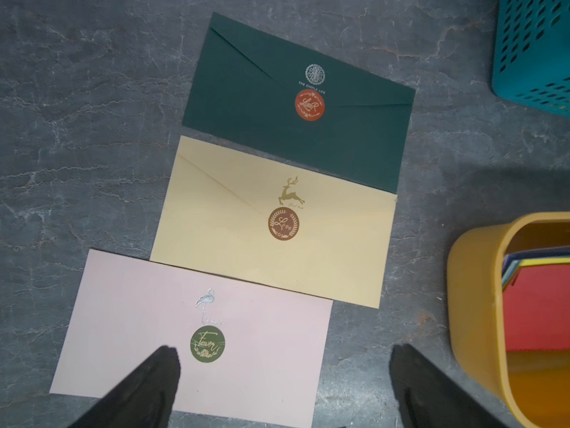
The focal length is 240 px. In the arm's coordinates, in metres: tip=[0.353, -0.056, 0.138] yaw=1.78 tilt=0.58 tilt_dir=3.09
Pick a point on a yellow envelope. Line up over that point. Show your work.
Yellow envelope: at (262, 221)
Going straight down, the gripper lands at: (259, 287)
Gap right in the image ≈ 0.002 m
Gap up in the image ≈ 0.057 m
Image right, in the arm's axes = (cos(yaw), sin(yaw)) = (cos(1.78), sin(1.78)) = (-0.208, 0.978)
Image up, in the arm's axes = (-sin(yaw), cos(yaw)) = (-0.978, -0.208)
Move = gap right × image right + gap up × image up = 0.002 × (-0.208, 0.978) + 0.057 × (-0.978, -0.208) = (-0.056, -0.010) m
Goal = tip + move = (0.353, -0.056) + (-0.056, -0.010) = (0.297, -0.066) m
Distance to move = √((-0.056)² + (-0.010)²) = 0.057 m
Lined up before the move (within 0.02 m)? 0.057 ≥ 0.02, so no
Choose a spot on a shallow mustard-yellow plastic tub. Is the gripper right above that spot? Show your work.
Shallow mustard-yellow plastic tub: at (562, 391)
Going straight down, the gripper lands at: (259, 287)
Gap right in the image ≈ 0.285 m
Gap up in the image ≈ -0.092 m
Image right, in the arm's axes = (cos(yaw), sin(yaw)) = (cos(1.78), sin(1.78)) = (-0.208, 0.978)
Image up, in the arm's axes = (-sin(yaw), cos(yaw)) = (-0.978, -0.208)
Move = gap right × image right + gap up × image up = 0.285 × (-0.208, 0.978) + (-0.092) × (-0.978, -0.208) = (0.031, 0.298) m
Goal = tip + move = (0.353, -0.056) + (0.031, 0.298) = (0.384, 0.242) m
Distance to move = √(0.031² + 0.298²) = 0.300 m
Lined up (within 0.02 m)? 0.300 ≥ 0.02, so no
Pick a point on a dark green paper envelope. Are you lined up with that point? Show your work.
Dark green paper envelope: at (250, 78)
Going straight down, the gripper lands at: (259, 287)
Gap right in the image ≈ -0.010 m
Gap up in the image ≈ 0.187 m
Image right, in the arm's axes = (cos(yaw), sin(yaw)) = (cos(1.78), sin(1.78)) = (-0.208, 0.978)
Image up, in the arm's axes = (-sin(yaw), cos(yaw)) = (-0.978, -0.208)
Move = gap right × image right + gap up × image up = -0.010 × (-0.208, 0.978) + 0.187 × (-0.978, -0.208) = (-0.181, -0.049) m
Goal = tip + move = (0.353, -0.056) + (-0.181, -0.049) = (0.172, -0.105) m
Distance to move = √((-0.181)² + (-0.049)²) = 0.188 m
Lined up (within 0.02 m)? 0.188 ≥ 0.02, so no
